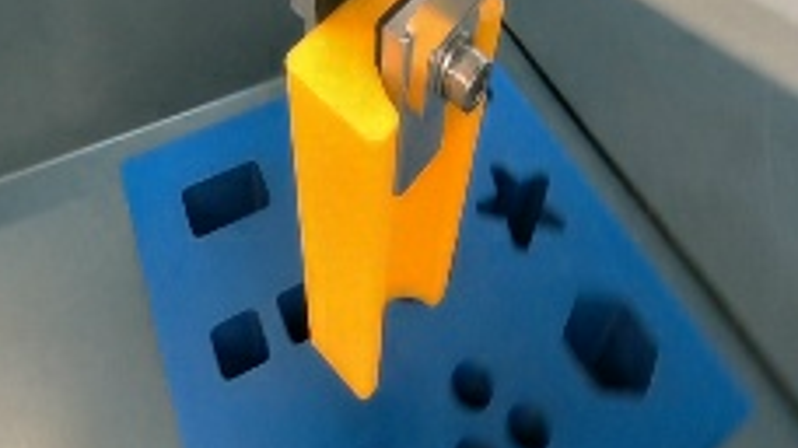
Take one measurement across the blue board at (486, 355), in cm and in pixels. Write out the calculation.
Real span ≈ 23.3 cm
Edge pixels: (179, 429), (679, 310)
Apparent span = √((679 - 179)² + (429 - 310)²) = 514 px
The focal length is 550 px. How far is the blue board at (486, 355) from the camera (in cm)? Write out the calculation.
Depth = focal length × real span / apparent span = 550 × 23.3 / 514 = 24.9 cm
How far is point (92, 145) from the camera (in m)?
0.377
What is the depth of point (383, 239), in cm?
14.0
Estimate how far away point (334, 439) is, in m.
0.227
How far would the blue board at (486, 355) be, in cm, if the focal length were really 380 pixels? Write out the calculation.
Depth = focal length × real span / apparent span = 380 × 23.3 / 514 = 17.2 cm
